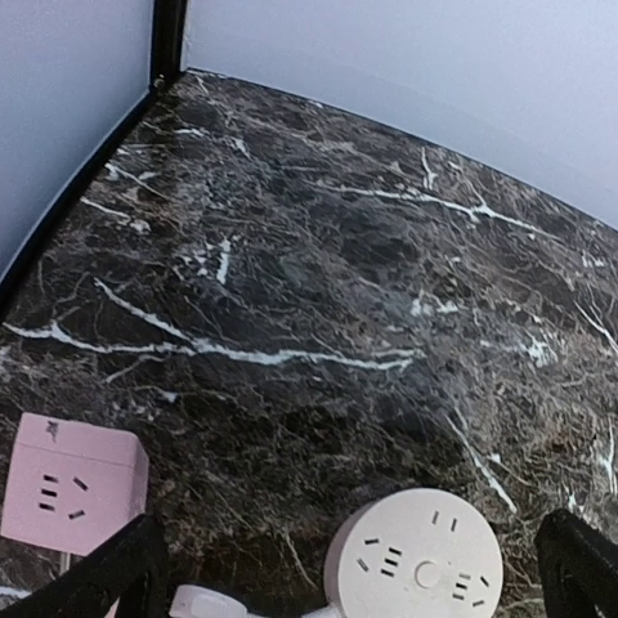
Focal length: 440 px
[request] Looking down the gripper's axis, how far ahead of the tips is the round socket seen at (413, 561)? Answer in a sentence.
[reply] The forward distance from the fingertips along the approach axis to the round socket seen at (413, 561) is 2.9 in.
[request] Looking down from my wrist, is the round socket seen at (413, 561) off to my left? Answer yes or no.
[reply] No.
